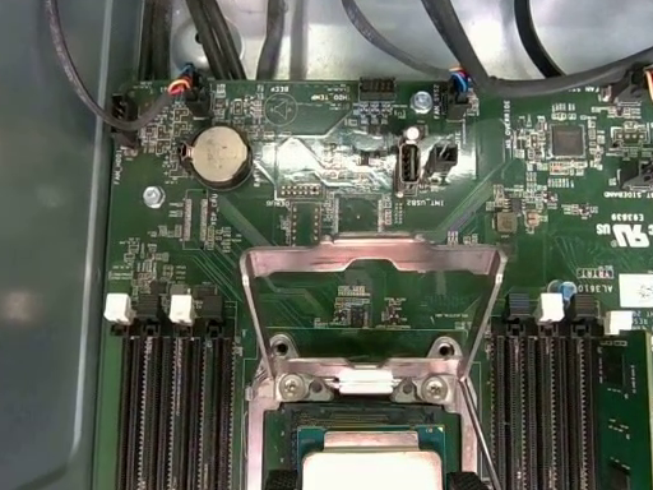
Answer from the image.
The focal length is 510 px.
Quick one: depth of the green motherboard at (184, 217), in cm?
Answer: 17.9 centimeters.
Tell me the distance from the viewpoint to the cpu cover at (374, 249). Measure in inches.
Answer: 6.8 inches.
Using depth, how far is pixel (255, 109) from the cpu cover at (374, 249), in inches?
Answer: 2.6 inches.
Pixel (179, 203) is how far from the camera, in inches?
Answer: 7.1 inches.
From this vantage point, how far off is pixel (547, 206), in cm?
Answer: 17.6 centimeters.
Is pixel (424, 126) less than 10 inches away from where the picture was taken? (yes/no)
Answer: Yes.
